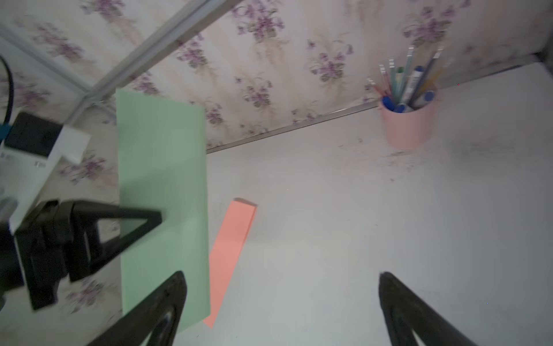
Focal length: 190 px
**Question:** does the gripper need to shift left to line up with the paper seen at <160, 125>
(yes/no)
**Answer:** yes

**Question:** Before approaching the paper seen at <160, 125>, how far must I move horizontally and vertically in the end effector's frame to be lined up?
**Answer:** The gripper should go 15.2 centimeters to the left and 2.7 centimeters up.

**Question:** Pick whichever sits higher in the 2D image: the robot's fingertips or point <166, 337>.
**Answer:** The robot's fingertips are higher in the 2D image.

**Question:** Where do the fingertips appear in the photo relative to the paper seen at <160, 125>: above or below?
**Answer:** In the photo, the fingertips are below the paper seen at <160, 125>.

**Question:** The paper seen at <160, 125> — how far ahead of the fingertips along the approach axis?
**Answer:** Estimated 18.1 centimeters.

